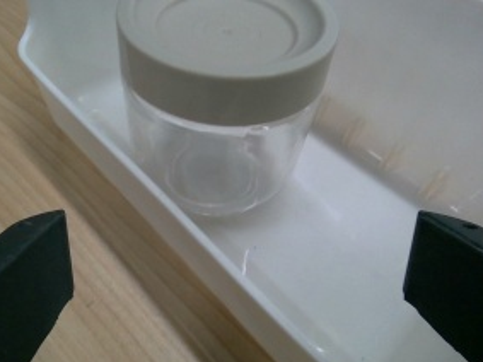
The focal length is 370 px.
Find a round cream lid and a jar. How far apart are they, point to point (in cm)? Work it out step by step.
Round cream lid: at (215, 79), depth ~ 10.9 cm
Jar: at (258, 87), depth ~ 11.2 cm
Gap across the image ~ 1.3 cm
Depth gap = 11.2 - 10.9 = 0.3 cm
Total distance = sqrt(gap across the image**2 + depth gap**2) = sqrt(1.3**2 + 0.3**2) = 1.3 cm
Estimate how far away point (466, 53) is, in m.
0.158
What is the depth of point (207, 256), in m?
0.125
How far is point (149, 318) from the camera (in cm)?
15.7
